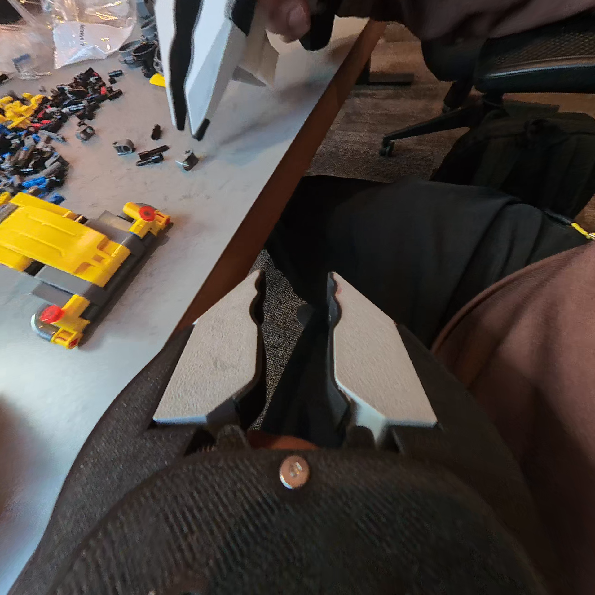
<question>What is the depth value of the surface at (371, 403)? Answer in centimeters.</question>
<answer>6.7 cm.</answer>
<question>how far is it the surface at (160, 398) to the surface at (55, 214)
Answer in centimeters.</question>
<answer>12.8 cm.</answer>
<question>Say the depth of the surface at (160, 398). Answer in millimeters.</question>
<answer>68 mm.</answer>
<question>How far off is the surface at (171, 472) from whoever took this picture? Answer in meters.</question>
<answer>0.050 m.</answer>
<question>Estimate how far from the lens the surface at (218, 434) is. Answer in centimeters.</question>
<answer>6.4 cm.</answer>
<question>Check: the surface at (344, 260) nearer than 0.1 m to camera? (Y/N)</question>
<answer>N.</answer>
